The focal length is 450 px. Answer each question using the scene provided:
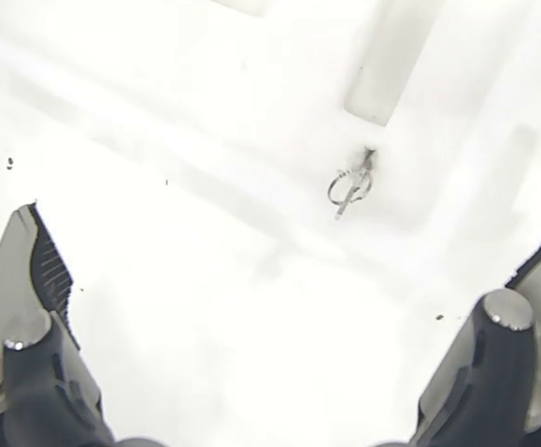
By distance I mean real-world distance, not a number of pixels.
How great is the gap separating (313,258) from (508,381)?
0.589 ft

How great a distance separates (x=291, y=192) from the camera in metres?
0.21

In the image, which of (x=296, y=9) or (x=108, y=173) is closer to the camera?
(x=296, y=9)

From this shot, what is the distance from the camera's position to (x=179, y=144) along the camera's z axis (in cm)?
22.1

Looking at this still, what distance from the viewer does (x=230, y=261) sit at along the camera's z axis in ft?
0.89

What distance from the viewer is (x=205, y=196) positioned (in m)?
0.27

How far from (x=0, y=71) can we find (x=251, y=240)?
0.705ft

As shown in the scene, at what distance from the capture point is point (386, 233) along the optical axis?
0.20 meters

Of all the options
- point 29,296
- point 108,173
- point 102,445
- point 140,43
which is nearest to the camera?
point 102,445

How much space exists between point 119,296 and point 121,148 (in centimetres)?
10.2

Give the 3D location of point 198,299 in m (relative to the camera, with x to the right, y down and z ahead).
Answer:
(-0.047, 0.048, 0.286)

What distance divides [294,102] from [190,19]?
0.07 m

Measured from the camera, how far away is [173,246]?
0.28 meters

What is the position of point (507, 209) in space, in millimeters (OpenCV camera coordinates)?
(111, -6, 207)

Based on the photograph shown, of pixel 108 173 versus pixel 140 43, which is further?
pixel 108 173

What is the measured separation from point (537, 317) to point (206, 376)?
25.2cm

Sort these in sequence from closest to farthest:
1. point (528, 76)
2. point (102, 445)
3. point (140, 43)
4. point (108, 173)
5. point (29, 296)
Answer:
1. point (102, 445)
2. point (29, 296)
3. point (528, 76)
4. point (140, 43)
5. point (108, 173)

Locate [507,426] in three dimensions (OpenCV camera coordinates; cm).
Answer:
(3.6, 3.1, 6.8)

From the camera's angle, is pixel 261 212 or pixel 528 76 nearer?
pixel 528 76

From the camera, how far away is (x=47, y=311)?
0.09 metres

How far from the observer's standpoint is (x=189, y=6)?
8.12 inches

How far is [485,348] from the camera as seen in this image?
0.249ft

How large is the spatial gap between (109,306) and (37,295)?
231mm
